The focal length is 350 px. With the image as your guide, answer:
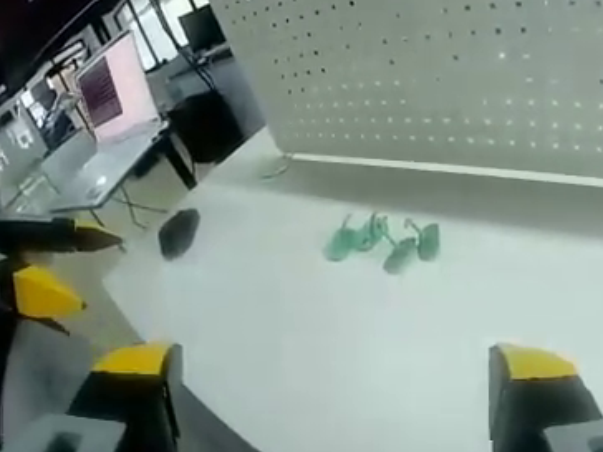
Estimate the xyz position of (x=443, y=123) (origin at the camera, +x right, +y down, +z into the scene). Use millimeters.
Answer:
(163, -116, 368)

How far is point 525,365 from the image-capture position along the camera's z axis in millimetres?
74

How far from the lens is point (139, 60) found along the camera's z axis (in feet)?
2.12

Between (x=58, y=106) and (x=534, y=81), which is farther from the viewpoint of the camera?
(x=58, y=106)

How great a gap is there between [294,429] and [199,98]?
108.31 inches

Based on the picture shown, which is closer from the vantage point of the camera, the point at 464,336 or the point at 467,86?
the point at 464,336

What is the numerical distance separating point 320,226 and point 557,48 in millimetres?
337

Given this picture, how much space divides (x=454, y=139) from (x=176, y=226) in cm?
43.8

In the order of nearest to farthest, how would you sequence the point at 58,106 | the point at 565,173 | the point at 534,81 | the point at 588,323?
the point at 588,323 < the point at 534,81 < the point at 565,173 < the point at 58,106

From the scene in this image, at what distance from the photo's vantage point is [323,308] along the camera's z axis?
1.125 ft

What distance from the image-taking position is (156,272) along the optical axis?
0.51m

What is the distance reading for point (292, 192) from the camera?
1.718ft

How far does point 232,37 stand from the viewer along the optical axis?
47.0 centimetres

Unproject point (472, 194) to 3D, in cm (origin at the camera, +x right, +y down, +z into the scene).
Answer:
(19.6, -3.3, 36.8)

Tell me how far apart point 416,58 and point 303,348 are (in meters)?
0.32

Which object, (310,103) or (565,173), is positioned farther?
(310,103)

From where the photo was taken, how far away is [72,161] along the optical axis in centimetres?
357.0

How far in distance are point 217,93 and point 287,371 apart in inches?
105.05

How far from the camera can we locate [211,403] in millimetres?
304

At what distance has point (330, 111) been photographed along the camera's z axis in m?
0.47

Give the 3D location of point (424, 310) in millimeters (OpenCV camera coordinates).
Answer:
(108, 77, 293)

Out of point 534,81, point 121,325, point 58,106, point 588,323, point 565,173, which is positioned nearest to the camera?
point 588,323

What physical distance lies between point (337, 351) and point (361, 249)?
125 millimetres
